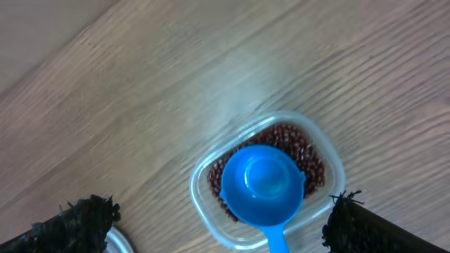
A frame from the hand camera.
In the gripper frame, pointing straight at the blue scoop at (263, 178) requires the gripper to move down.
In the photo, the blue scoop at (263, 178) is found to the right of the gripper.
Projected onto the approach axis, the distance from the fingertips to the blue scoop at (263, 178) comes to 14.9 cm.
